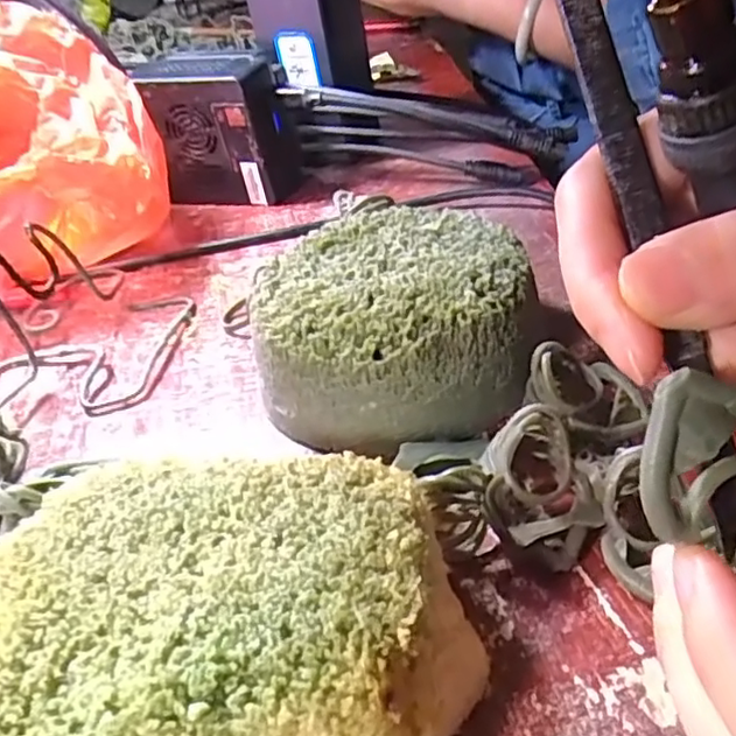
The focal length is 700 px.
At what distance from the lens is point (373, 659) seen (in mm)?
142

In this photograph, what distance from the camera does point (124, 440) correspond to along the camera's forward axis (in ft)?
0.94

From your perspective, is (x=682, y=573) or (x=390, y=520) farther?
(x=390, y=520)

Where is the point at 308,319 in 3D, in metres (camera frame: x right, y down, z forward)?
(-0.019, -0.016, 0.240)

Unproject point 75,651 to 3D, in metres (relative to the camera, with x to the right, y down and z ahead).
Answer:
(-0.060, 0.059, 0.157)

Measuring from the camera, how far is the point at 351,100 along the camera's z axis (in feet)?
1.33

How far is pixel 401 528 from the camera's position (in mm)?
167

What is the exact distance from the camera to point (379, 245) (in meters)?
0.27

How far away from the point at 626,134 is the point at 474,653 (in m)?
0.12

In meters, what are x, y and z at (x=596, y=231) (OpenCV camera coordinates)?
(0.045, -0.027, 0.132)

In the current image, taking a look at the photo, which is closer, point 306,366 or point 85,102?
point 306,366

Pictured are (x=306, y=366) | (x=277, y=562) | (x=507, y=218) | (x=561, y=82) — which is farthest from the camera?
(x=561, y=82)

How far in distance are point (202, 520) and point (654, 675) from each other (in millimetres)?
117

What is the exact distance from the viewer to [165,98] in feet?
1.33

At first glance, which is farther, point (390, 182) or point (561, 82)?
point (561, 82)

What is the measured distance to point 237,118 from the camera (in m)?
0.40

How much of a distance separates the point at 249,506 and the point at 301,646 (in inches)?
1.72

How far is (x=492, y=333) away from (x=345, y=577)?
106 mm

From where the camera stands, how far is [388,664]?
14.2 centimetres

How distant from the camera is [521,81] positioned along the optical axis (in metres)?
0.64

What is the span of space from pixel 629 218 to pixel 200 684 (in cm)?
12.4

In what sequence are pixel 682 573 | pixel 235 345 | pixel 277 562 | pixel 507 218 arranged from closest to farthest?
pixel 682 573
pixel 277 562
pixel 235 345
pixel 507 218

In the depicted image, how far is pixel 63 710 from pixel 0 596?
0.04 m
